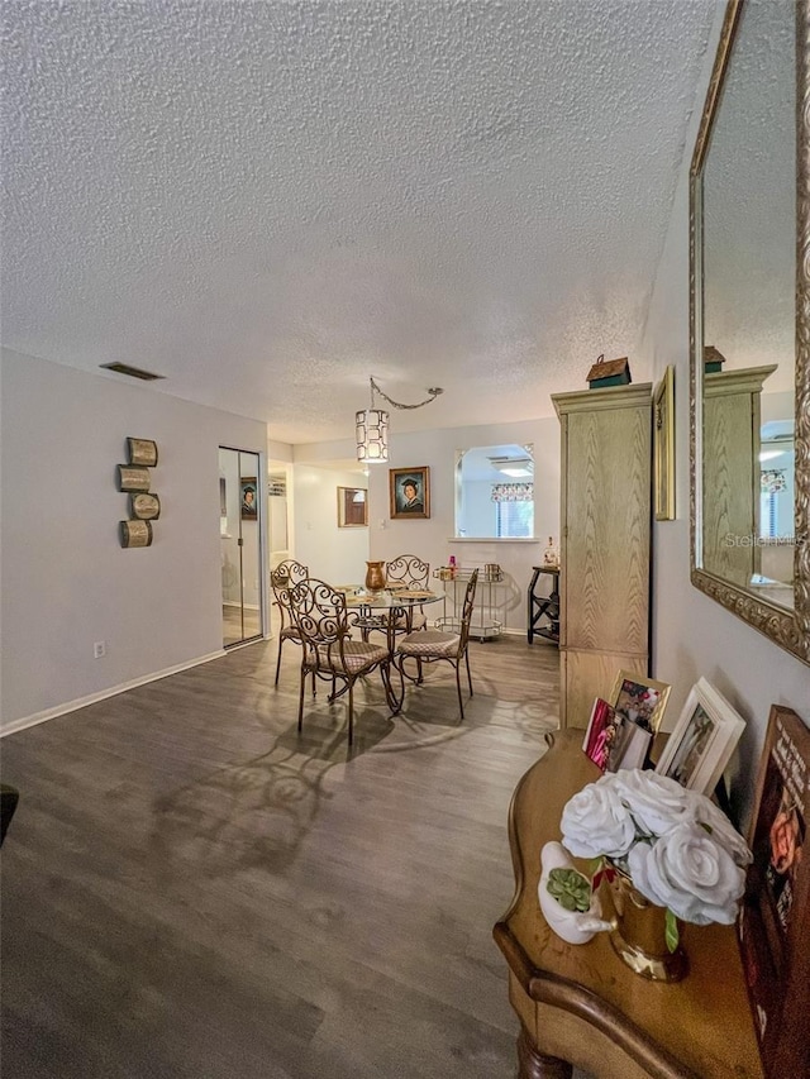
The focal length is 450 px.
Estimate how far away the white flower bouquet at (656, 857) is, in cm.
56.7
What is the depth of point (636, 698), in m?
1.104
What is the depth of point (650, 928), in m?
0.626
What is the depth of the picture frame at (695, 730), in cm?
81.4
